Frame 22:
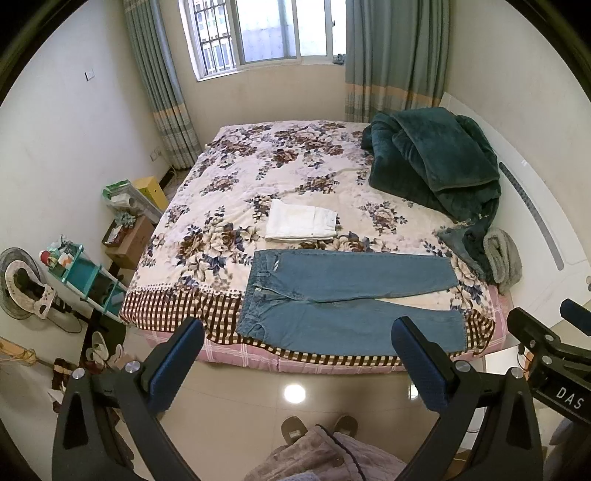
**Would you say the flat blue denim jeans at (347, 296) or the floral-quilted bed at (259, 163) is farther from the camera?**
The floral-quilted bed.

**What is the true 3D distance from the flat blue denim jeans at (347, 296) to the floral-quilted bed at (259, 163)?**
99 centimetres.

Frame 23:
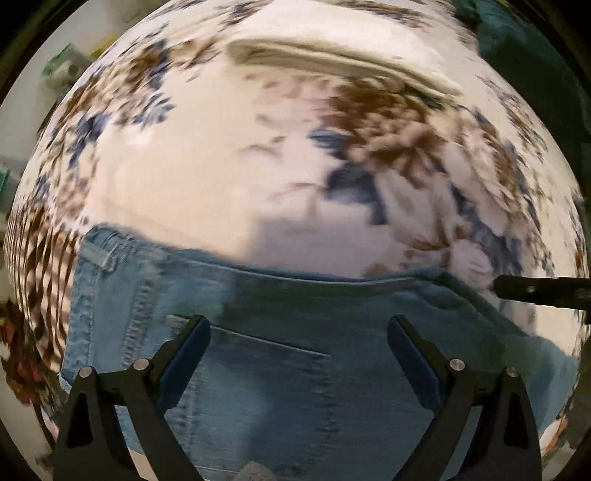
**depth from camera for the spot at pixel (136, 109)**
20 centimetres.

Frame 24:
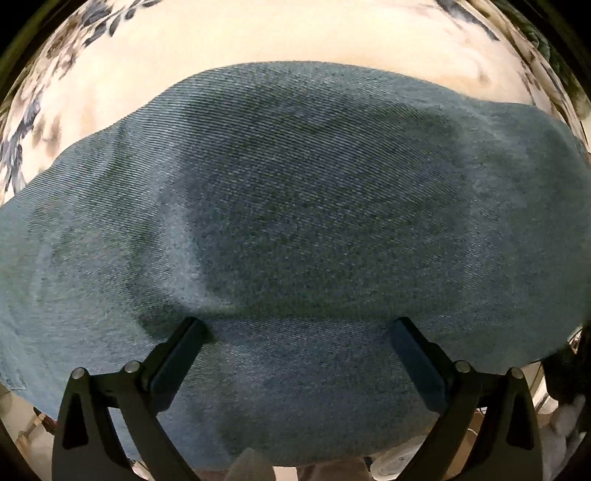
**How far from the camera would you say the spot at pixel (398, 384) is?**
11 centimetres.

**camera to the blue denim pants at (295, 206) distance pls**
9 centimetres.

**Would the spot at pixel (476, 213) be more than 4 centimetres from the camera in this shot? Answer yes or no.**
Yes.

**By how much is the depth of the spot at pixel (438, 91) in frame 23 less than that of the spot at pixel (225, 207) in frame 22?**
92 centimetres.

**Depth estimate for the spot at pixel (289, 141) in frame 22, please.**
148 centimetres.

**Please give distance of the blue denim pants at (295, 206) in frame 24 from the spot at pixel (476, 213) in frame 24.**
10 centimetres.

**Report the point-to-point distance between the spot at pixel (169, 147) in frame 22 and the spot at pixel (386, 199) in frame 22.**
228 centimetres.

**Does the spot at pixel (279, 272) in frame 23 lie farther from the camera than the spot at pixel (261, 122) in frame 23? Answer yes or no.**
No.

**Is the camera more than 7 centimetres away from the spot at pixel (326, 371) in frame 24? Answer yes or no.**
Yes.

